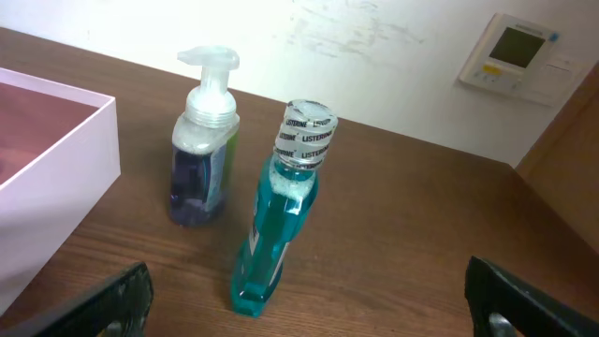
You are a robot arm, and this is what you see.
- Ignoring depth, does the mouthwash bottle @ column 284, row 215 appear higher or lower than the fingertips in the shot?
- The mouthwash bottle @ column 284, row 215 is higher in the shot.
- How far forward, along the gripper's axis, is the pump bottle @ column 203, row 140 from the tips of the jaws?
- 0.166 m in the pointing direction.
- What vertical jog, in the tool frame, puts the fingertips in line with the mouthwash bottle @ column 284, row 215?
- The gripper should go 0.029 m down.
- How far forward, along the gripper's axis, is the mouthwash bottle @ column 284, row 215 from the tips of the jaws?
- 0.079 m in the pointing direction.
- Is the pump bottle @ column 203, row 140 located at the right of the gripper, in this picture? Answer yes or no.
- No
